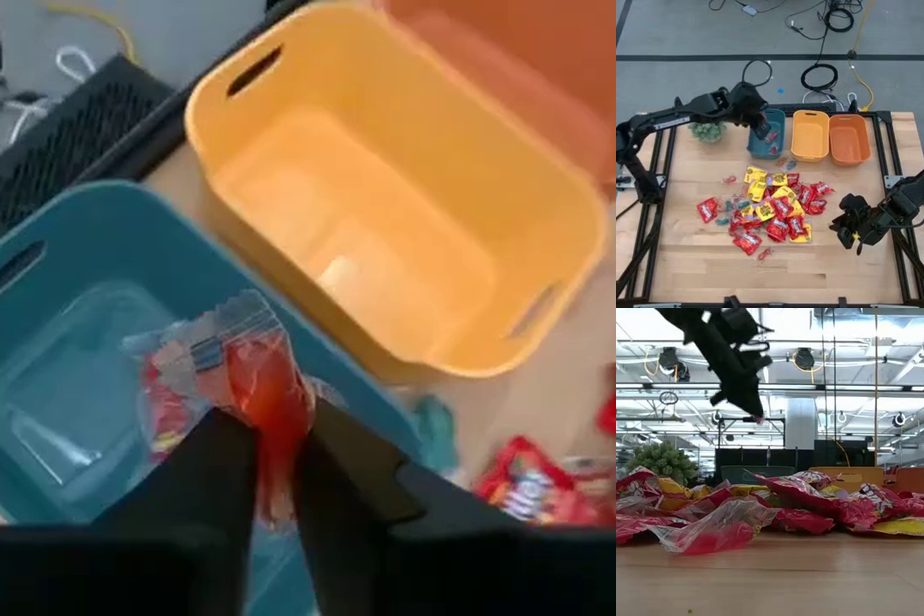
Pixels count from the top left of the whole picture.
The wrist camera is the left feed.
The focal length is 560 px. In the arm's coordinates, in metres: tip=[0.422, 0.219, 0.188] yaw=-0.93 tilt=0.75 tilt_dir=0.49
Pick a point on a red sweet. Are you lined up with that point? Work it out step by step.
Red sweet: at (251, 385)
Going straight down, the gripper lands at: (202, 492)
Offset right in the image ≈ -0.009 m (measured parallel to the ground, though from here the point appears right of the landing spot)
Offset up in the image ≈ -0.001 m
Image right, in the arm's axes = (cos(yaw), sin(yaw)) = (cos(-0.93), sin(-0.93)) = (0.598, -0.802)
Image up, in the arm's axes = (-sin(yaw), cos(yaw)) = (0.802, 0.598)
Move = offset right · image right + offset up · image up = -0.009 · (0.598, -0.802) + (-0.001) · (0.802, 0.598) = (-0.006, 0.007) m
Target = tip + move = (0.422, 0.219) + (-0.006, 0.007) = (0.416, 0.226) m
Distance to move = √((-0.006)² + 0.007²) = 0.009 m
Lined up (within 0.02 m)? 0.009 < 0.02, so yes
